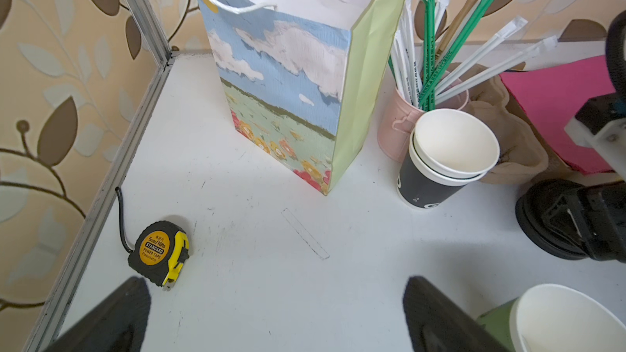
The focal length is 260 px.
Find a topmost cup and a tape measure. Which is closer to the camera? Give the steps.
Topmost cup: at (456, 144), depth ≈ 30.9 cm
Tape measure: at (157, 258), depth ≈ 34.5 cm
Depths: 30.9 < 34.5
Closer to the camera: topmost cup
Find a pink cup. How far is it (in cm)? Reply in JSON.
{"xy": [401, 115], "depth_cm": 37.1}
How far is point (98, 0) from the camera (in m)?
0.491
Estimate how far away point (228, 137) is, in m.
0.494
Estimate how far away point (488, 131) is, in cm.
30.5
